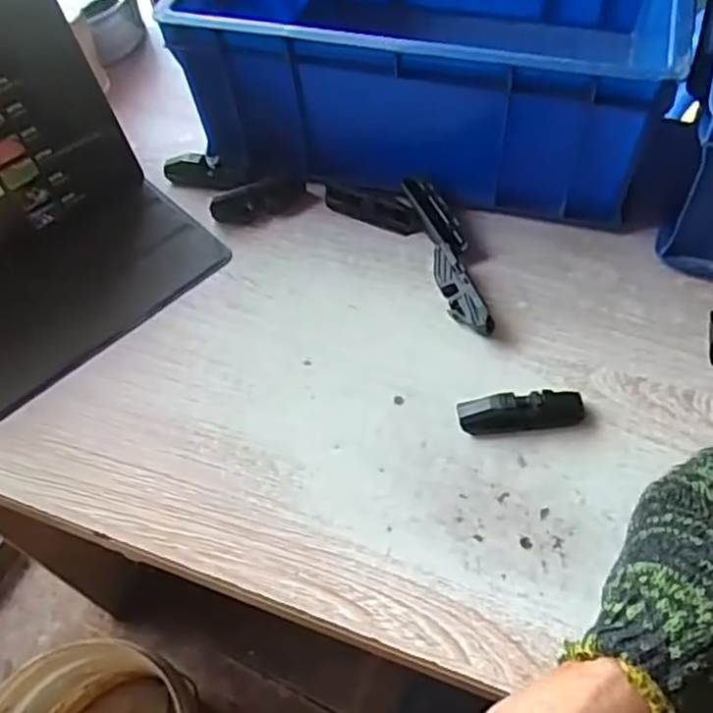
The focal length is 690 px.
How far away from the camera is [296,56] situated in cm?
45.1

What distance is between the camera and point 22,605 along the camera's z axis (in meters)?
1.148

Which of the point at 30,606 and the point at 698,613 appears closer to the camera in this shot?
the point at 698,613

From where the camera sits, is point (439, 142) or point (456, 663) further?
point (439, 142)

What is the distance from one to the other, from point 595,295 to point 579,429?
0.342ft

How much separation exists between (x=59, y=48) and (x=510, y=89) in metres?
0.302

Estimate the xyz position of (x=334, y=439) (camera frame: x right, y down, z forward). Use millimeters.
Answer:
(-13, 50, 418)

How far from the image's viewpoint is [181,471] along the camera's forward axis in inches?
16.26

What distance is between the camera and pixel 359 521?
388mm

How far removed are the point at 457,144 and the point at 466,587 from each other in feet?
0.950

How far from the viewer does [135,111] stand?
609 mm

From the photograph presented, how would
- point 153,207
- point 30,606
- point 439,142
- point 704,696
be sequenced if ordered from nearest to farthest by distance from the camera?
1. point 704,696
2. point 439,142
3. point 153,207
4. point 30,606

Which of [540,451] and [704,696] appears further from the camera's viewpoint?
[540,451]

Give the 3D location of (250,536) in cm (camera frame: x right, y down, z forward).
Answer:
(-5.9, 10.1, 38.7)

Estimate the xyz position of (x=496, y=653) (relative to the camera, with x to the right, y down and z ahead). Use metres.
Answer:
(0.070, 0.149, 0.346)

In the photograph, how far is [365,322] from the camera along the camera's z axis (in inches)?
18.40

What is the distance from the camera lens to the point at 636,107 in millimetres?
415

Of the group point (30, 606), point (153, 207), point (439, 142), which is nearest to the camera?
point (439, 142)

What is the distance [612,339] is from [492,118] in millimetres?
163

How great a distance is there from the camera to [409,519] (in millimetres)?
386

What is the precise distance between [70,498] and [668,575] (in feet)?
1.047

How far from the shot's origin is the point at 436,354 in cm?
44.8

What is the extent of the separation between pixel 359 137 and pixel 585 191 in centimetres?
16.1
